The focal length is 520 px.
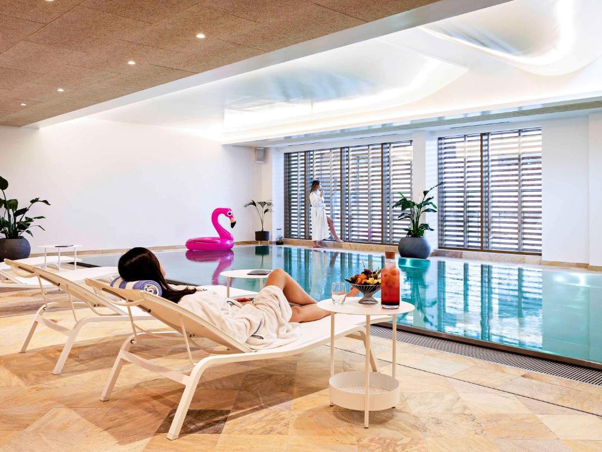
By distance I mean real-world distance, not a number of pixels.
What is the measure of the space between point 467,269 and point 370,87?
12.6 feet

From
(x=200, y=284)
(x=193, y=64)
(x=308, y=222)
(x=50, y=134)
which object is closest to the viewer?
(x=193, y=64)

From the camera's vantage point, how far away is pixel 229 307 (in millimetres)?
3170

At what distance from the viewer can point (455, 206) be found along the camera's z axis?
39.0ft

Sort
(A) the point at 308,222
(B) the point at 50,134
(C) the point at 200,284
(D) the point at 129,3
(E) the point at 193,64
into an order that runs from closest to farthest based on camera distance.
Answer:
(D) the point at 129,3
(E) the point at 193,64
(C) the point at 200,284
(B) the point at 50,134
(A) the point at 308,222

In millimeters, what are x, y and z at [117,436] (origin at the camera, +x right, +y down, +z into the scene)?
(-902, 1035, 2537)

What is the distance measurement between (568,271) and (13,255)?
1033 centimetres

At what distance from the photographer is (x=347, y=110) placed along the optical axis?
11.7 meters

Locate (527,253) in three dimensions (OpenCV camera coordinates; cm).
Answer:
(473, 57, 1080)

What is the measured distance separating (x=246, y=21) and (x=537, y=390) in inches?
143

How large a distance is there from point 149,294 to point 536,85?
8.09m

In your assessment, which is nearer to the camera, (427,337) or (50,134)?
(427,337)

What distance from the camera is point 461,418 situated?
2.71m

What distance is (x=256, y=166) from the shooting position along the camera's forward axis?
15.6 metres

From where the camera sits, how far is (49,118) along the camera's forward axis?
9.80m

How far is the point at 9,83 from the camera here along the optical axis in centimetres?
682

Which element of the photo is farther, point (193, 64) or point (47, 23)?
point (193, 64)

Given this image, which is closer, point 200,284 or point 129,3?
point 129,3

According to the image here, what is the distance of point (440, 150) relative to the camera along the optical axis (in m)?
12.1

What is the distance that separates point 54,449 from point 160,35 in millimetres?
3769

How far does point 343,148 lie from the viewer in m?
14.2

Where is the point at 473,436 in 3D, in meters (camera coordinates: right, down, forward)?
(0.83, 1.02, 2.50)

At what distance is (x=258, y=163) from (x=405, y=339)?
11743mm
